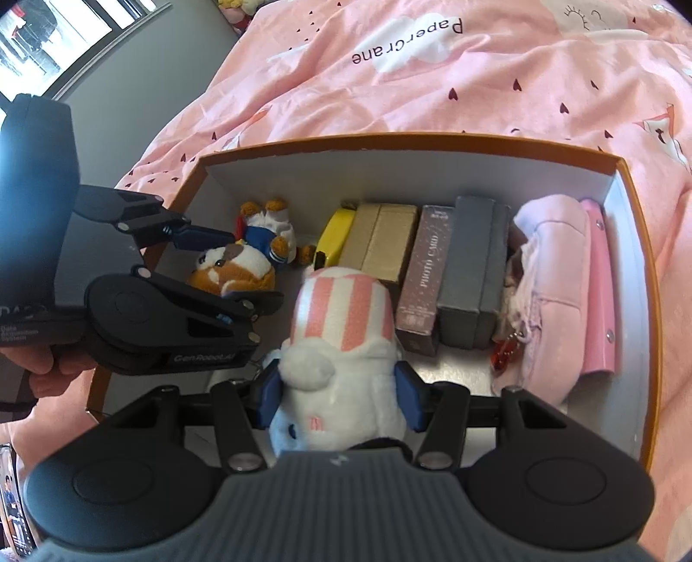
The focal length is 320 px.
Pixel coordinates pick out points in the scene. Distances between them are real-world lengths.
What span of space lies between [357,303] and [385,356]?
0.087 ft

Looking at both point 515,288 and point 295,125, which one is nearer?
point 515,288

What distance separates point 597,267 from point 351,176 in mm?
164

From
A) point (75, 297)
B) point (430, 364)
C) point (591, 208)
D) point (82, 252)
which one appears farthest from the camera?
point (430, 364)

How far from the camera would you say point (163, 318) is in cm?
12.5

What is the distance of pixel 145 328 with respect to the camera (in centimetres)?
11.3

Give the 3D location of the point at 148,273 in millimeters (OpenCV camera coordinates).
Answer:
(-96, -9, 141)

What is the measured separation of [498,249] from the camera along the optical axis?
0.16 metres

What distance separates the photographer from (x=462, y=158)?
16.3 cm

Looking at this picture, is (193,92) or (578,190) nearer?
(578,190)

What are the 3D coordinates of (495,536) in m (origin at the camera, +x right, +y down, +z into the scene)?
(0.024, 0.038, 0.035)

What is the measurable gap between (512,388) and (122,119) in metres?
1.62

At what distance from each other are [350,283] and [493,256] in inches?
3.20

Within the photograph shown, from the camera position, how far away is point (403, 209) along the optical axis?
21.4 cm

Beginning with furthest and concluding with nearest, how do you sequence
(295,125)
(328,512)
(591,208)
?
(295,125) > (591,208) > (328,512)

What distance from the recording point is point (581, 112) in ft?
0.72

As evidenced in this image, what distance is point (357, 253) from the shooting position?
213 mm

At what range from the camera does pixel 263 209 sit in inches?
10.58

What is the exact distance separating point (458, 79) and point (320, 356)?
332 millimetres

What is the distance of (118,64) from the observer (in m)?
0.92

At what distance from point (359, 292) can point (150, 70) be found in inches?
66.52

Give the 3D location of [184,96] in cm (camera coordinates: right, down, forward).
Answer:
(-80.6, -99.5, 129.2)

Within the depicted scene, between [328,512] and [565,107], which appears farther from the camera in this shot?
[565,107]
